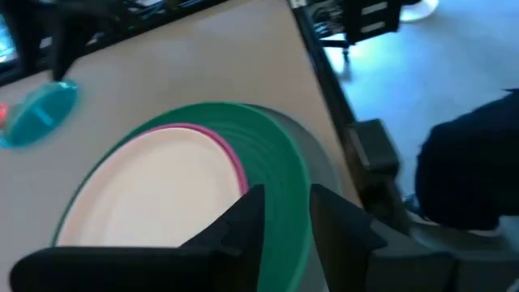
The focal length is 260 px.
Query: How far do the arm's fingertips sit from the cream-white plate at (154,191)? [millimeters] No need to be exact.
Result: about 193 mm
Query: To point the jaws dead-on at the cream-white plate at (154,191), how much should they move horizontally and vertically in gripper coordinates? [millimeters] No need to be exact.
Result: 118 mm left, 74 mm down
